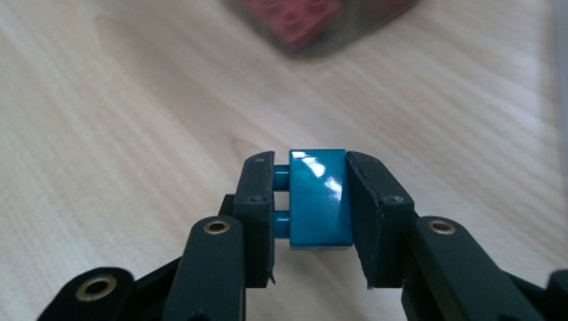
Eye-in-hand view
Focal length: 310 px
Q: Which is at a greater distance from the camera, pixel [274, 50] or pixel [22, 285]?
A: pixel [274, 50]
Q: how far away is pixel [30, 278] from the camera in this shot
A: approx. 12.3 cm
Q: Looking at this photo, what's the depth of pixel [365, 204]?
A: approx. 8.0 cm
Q: Depth reading at pixel [422, 39]?
A: approx. 15.9 cm
